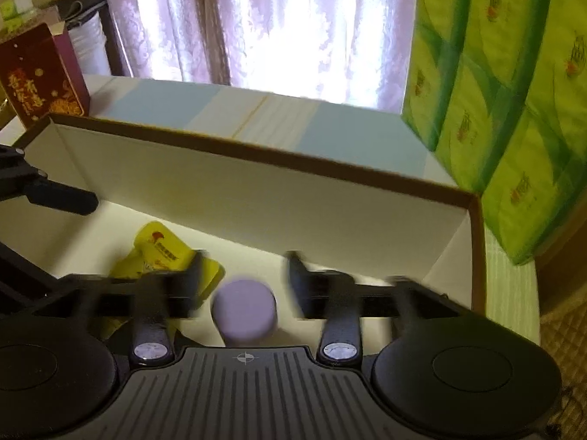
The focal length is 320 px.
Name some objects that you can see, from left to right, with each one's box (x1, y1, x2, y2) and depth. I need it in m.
white bucket: [69, 13, 111, 76], 1.224 m
yellow snack packet: [110, 221, 225, 302], 0.258 m
green tissue pack: [403, 23, 458, 151], 0.285 m
green tissue pack: [435, 54, 523, 193], 0.233 m

